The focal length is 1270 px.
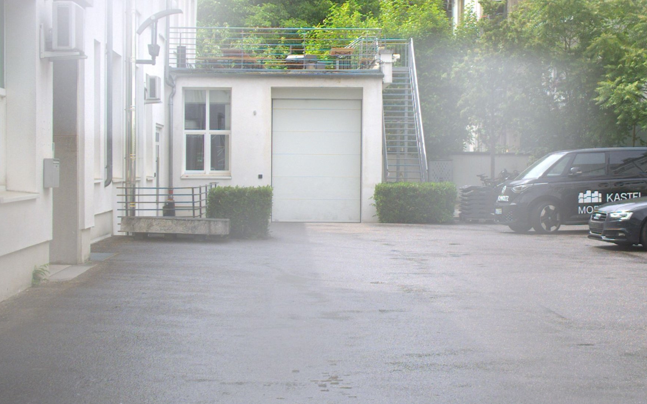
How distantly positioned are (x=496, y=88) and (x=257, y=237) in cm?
1816

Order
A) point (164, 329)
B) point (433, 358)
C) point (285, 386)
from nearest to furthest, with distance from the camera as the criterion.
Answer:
point (285, 386) < point (433, 358) < point (164, 329)

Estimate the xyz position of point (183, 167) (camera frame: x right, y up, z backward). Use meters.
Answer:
(-3.72, 0.91, -33.72)

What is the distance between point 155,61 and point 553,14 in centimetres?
1675

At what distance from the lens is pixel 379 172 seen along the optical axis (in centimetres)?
3382

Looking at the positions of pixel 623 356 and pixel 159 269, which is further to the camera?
pixel 159 269

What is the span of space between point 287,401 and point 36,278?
254 inches

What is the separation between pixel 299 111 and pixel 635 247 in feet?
46.4

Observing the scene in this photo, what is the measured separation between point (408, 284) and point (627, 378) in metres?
6.56

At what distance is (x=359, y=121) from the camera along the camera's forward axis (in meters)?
34.5

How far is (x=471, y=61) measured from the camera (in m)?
39.6

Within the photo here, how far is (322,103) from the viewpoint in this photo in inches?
1356

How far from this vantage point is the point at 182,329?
10.7 metres

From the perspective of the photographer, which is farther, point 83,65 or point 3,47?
point 83,65

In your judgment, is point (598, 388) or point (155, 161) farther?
point (155, 161)

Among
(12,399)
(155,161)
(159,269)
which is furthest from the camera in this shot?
(155,161)

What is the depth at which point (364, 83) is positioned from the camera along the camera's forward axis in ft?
112

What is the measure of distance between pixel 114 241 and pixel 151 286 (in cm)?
714

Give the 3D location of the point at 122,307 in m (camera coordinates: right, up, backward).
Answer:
(-1.91, -1.00, -12.06)

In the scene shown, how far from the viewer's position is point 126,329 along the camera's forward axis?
10.4 metres

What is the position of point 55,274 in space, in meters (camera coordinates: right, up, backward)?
(-3.03, -0.81, -14.29)

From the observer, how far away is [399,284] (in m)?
15.0

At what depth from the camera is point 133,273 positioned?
15271mm
